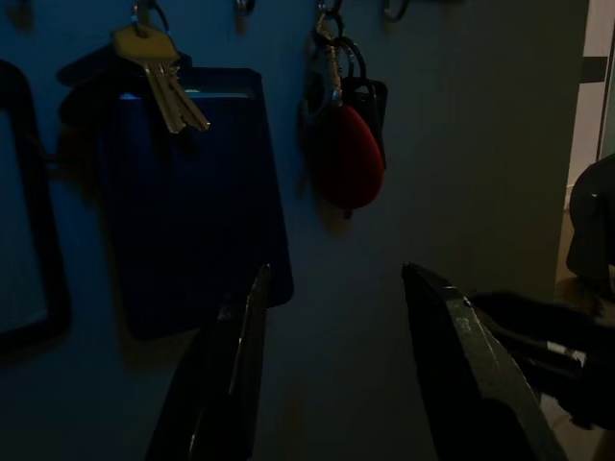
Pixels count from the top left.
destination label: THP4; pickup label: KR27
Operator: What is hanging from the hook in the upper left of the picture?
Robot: A bunch of keys
Operator: The spot at x=265, y=292 or the brass keys located at x=162, y=83, which one's closer?
Robot: Pretty sure it's the spot at x=265, y=292.
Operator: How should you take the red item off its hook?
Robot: Grip it gently and lift its ring clear of the hook.
Operator: Tell me the distance between the camera and the spot at x=502, y=368.
Robot: I'd estimate 2.8 in.
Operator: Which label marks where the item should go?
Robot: The item should go to the place labelled THP4.
Operator: I want to know how far the spot at x=109, y=45 is from the camera.
Robot: Roughly 5.2 in from the viewpoint.
Operator: Give me the depth of the spot at x=248, y=115.
Robot: 6.4 in, roughly.
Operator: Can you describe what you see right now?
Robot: In dim light, my two dark gripper fingers point toward a bluish surface with hooks, where some keys and a red fob hang in front of a dark rectangular panel.
